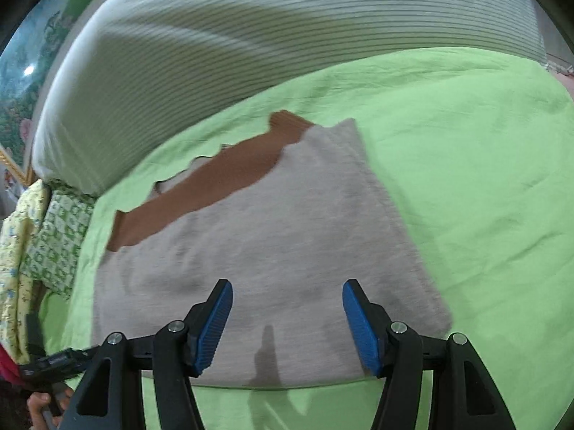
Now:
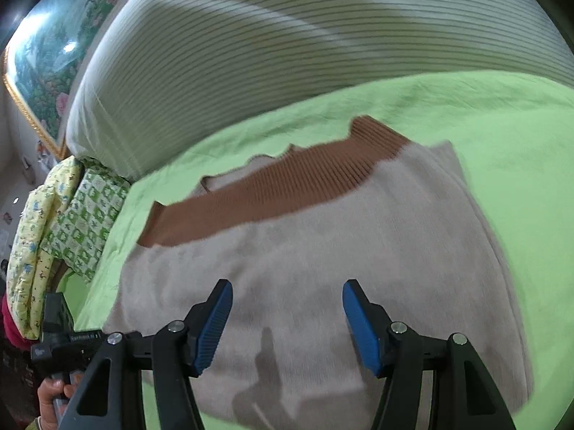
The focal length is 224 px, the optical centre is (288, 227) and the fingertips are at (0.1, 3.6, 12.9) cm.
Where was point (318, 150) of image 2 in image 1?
[243, 144]
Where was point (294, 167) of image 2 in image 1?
[225, 162]
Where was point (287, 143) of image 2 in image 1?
[220, 143]
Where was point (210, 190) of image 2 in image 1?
[162, 193]
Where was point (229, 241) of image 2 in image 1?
[177, 230]
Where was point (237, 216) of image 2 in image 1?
[183, 208]
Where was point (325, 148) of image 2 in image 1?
[248, 142]
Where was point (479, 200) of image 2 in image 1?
[380, 166]
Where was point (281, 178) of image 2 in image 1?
[215, 172]
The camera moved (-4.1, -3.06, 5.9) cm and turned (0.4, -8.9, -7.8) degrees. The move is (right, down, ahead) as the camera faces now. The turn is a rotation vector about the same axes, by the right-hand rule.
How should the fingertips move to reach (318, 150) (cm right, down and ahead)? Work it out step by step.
Same point in image 1: (243, 144)
Lens distortion: too large to triangulate
Estimated depth ≈ 26.6 cm
Right of the camera ≈ 3.8 cm
Down from the camera ≈ -9.7 cm
Offset = (right, down, depth) − fingertips = (3.8, -9.7, 26.6) − (0.1, 3.6, 12.9) = (3.7, -13.3, 13.7) cm
Would closing now pinch that exact spot? no
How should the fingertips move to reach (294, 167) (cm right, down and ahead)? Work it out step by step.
Same point in image 1: (225, 162)
Lens distortion: too large to triangulate
Estimated depth ≈ 26.8 cm
Right of the camera ≈ 0.8 cm
Down from the camera ≈ -7.4 cm
Offset = (right, down, depth) − fingertips = (0.8, -7.4, 26.8) − (0.1, 3.6, 12.9) = (0.7, -11.0, 13.9) cm
Would closing now pinch that exact spot? no
